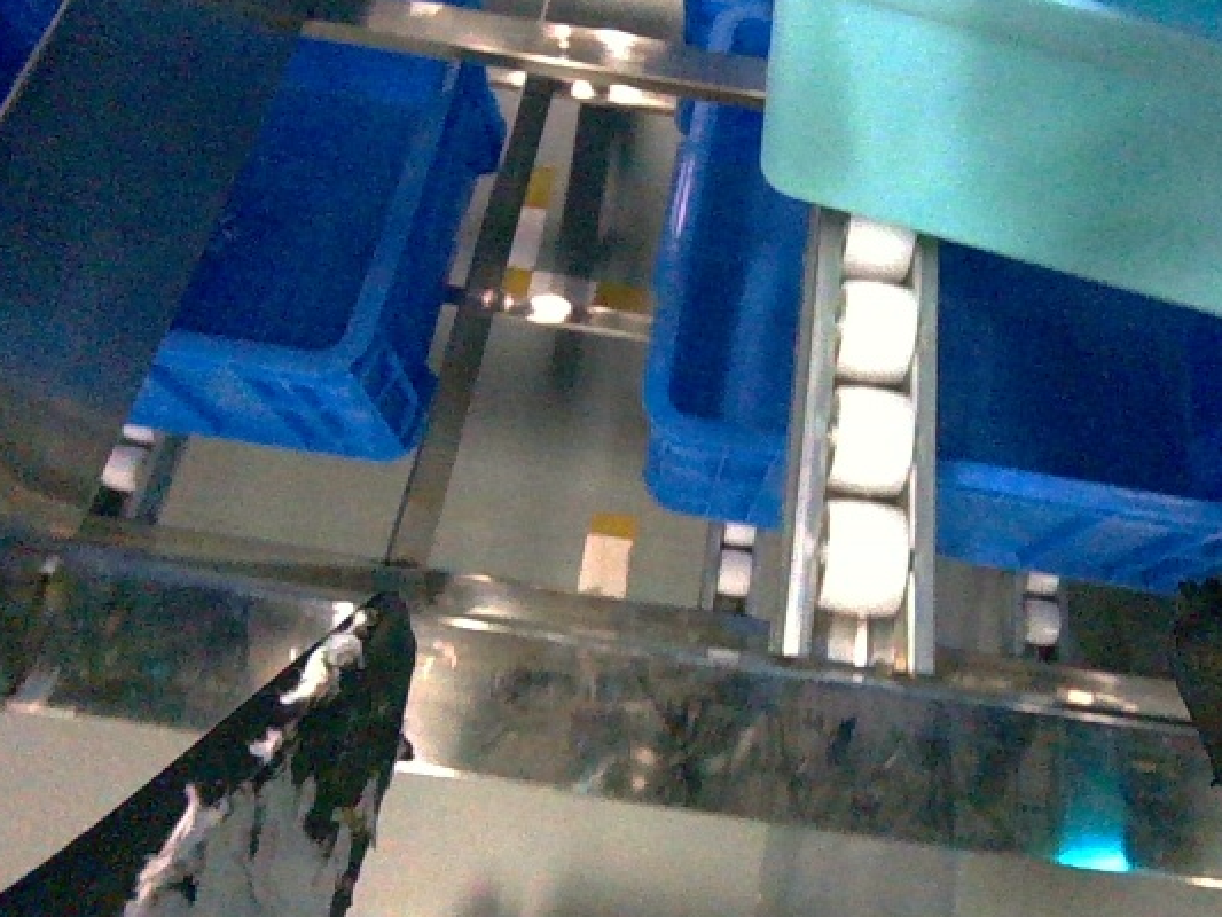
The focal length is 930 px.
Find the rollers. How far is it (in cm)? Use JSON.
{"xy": [874, 439], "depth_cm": 26.5}
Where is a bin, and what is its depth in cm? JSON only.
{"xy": [1092, 97], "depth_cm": 21.6}
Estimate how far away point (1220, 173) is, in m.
0.227
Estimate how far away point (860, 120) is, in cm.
24.6
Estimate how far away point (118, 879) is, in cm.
6.2
